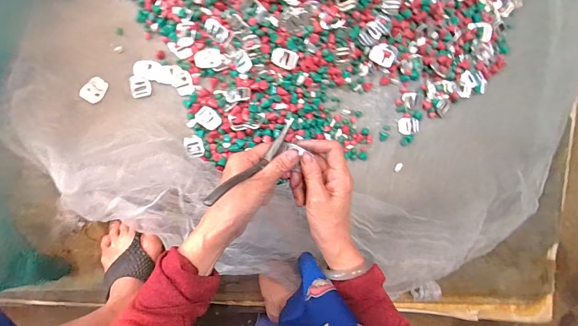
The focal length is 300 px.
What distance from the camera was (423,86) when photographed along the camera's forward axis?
0.547 meters

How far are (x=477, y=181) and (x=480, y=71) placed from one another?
19.5 centimetres

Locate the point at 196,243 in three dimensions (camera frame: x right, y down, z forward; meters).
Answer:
(-0.091, 0.079, 0.297)

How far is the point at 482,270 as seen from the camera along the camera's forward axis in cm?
61.4

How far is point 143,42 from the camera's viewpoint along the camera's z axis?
0.503m

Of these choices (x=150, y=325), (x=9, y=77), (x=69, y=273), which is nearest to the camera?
(x=150, y=325)

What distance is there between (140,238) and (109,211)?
80mm

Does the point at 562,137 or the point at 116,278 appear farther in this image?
the point at 562,137

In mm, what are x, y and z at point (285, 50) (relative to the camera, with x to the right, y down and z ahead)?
(-6, -186, 500)

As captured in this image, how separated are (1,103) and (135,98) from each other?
0.178 m

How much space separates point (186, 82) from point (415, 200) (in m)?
0.444

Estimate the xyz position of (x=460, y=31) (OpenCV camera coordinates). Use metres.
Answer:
(0.299, -0.228, 0.526)

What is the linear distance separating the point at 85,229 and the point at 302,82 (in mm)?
446

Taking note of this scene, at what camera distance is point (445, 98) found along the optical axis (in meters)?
0.542

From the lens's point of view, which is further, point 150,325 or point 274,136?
point 274,136

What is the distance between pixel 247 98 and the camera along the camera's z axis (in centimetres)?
49.8

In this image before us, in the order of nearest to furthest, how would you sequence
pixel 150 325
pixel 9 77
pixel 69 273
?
1. pixel 150 325
2. pixel 9 77
3. pixel 69 273

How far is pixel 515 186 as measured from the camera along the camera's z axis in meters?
0.550

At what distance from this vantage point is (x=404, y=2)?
1.656 feet

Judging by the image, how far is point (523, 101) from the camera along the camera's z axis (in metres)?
0.545

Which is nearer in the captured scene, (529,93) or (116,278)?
(116,278)

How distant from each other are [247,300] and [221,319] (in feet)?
0.651

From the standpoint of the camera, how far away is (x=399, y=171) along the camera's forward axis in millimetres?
556
